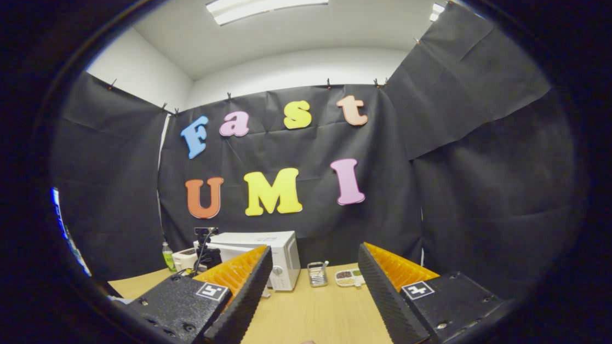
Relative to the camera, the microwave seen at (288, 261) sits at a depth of 0.59 m.
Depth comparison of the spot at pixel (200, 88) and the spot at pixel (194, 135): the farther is the spot at pixel (200, 88).
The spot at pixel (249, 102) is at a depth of 1.22 m.
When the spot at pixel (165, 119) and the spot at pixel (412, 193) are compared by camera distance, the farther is the spot at pixel (165, 119).
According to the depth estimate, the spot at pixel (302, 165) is 1.09 m from the camera.
